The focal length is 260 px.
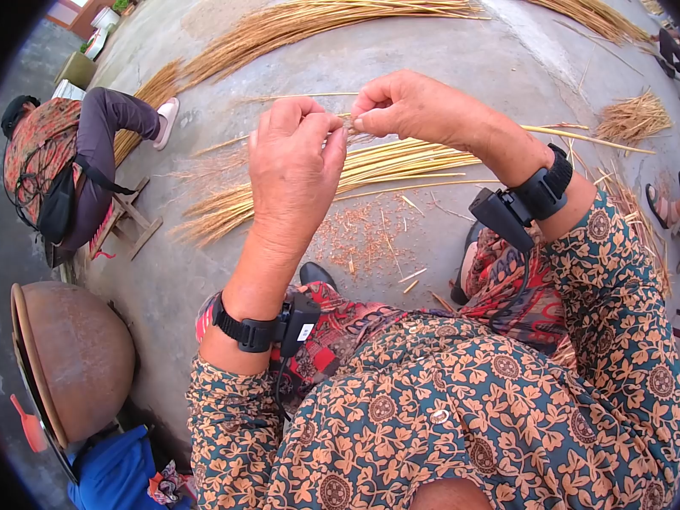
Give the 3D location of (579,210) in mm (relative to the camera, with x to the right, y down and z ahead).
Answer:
(191, -39, 142)

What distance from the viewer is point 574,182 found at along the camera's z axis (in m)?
0.139

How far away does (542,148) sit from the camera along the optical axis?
14.5 cm

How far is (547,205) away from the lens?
0.515 ft

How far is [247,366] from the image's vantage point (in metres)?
0.228

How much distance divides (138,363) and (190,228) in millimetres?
796

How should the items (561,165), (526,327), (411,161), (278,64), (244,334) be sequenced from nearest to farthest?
(561,165), (244,334), (526,327), (411,161), (278,64)

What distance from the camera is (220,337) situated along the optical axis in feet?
0.725

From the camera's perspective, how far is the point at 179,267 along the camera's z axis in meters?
0.826

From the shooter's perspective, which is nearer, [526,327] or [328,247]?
[526,327]

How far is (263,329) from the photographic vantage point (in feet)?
0.748

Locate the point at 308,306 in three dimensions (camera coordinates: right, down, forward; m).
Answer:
(-0.033, 0.052, 0.264)

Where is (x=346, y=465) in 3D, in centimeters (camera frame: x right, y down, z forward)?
(0.2, 15.8, 15.0)

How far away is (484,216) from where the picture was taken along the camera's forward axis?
0.207 m

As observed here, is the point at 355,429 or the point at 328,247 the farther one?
the point at 328,247

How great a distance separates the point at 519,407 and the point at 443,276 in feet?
1.811

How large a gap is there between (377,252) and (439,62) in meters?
0.666

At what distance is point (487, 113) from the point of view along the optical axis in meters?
0.152

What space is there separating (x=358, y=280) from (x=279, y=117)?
0.557 m

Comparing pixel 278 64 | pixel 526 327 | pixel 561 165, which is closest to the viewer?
pixel 561 165

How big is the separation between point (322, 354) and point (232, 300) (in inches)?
7.44

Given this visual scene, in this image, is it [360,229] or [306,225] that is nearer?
[306,225]

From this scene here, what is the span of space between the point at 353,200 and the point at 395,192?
0.114 metres
